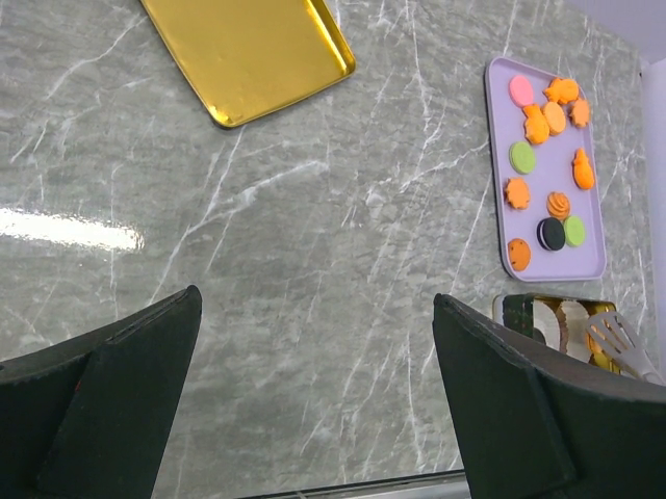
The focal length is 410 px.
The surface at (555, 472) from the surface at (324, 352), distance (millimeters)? That's roughly 330 mm.
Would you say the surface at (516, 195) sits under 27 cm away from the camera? no
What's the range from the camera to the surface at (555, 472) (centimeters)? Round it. Depth: 7 cm.
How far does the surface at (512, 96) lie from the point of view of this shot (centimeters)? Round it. The surface at (512, 96) sits about 56 cm away.
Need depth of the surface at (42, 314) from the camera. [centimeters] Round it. Roughly 29 cm from the viewpoint.
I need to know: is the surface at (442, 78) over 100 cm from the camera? no
